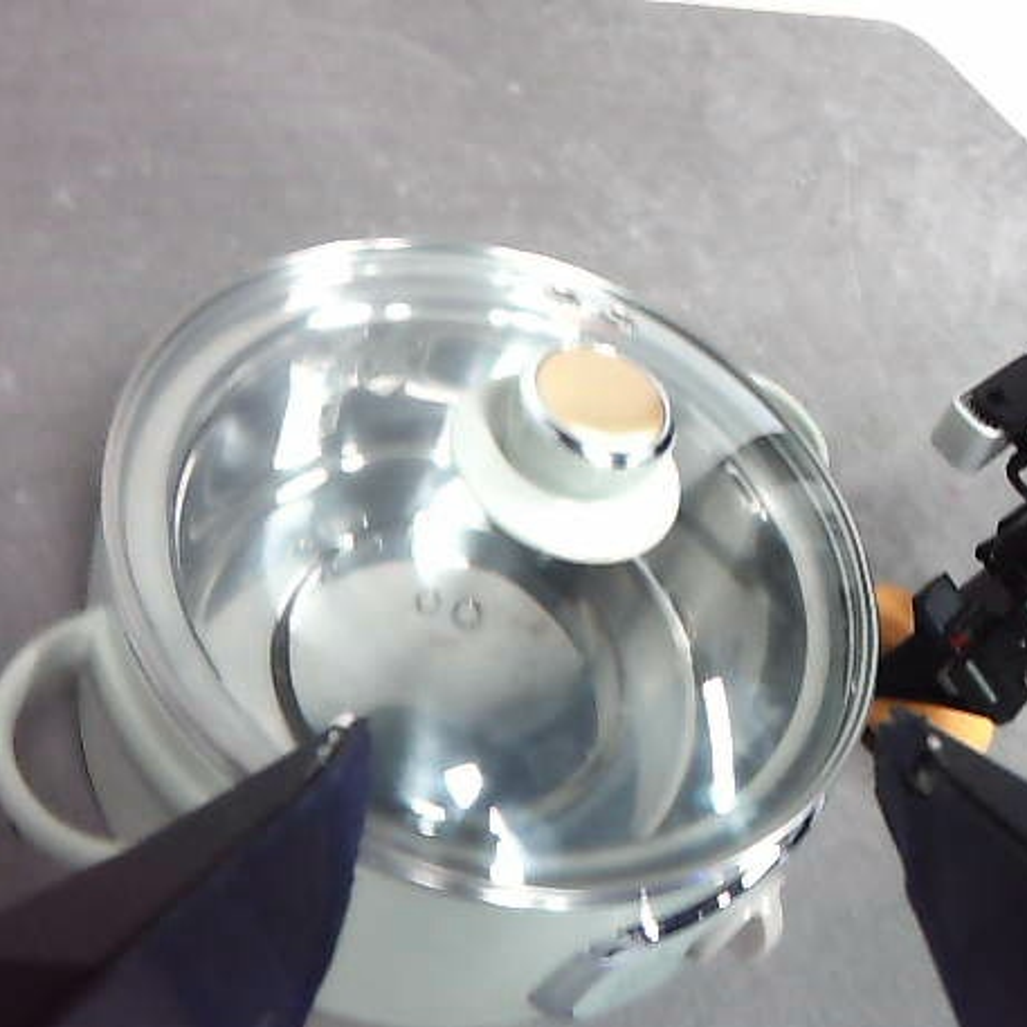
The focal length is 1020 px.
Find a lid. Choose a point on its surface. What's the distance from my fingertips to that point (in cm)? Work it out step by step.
Where the fingertips would meet: pixel (625, 747), depth ≈ 13.3 cm
Lid: pixel (432, 493), depth ≈ 41.9 cm
Ahead = object depth - fingertip depth = 41.9 - 13.3 = 28.6 cm
Right of the fingertips ≈ -7.9 cm
Down from the fingertips ≈ -4.7 cm
Total distance = √(ahead² + right² + down²) = √(28.6² + (-7.9)² + (-4.7)²) = 30.0 cm
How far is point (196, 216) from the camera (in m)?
0.531
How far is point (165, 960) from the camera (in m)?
0.083
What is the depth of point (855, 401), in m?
0.661
